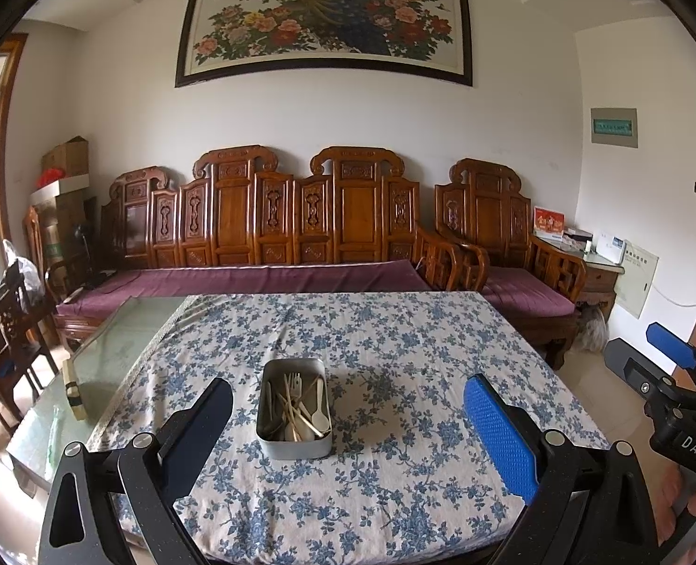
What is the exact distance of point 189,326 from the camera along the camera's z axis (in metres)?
0.74

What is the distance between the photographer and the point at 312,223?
5.070 ft

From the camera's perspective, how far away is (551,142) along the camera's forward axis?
4.881 feet

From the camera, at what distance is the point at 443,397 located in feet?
1.75

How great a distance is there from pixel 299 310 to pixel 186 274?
0.93 meters

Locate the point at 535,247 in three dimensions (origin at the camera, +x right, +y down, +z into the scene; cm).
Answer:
(119.5, -24.0, 155.2)

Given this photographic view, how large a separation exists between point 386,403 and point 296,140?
4.761 feet

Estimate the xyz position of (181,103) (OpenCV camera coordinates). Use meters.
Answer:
(-1.007, -1.113, 1.291)

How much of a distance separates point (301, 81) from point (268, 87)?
19.2 centimetres

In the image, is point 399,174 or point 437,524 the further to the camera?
point 399,174

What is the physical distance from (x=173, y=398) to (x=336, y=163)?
137.8cm

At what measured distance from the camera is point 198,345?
667 millimetres

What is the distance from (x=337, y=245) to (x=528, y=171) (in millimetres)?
1385

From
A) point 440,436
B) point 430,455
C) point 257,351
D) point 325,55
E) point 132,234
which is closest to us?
point 430,455

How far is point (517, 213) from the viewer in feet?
5.22

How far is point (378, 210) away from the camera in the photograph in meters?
1.55

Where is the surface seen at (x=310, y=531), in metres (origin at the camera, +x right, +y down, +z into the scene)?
(-0.052, 0.338, 0.281)

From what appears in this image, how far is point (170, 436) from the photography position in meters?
0.07

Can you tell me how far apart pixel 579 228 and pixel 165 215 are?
291.2 cm

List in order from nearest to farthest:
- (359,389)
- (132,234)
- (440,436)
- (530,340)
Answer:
(440,436) → (359,389) → (530,340) → (132,234)

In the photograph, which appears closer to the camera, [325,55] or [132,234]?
[325,55]

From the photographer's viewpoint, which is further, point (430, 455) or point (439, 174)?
point (439, 174)

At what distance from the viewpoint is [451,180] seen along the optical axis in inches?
61.37
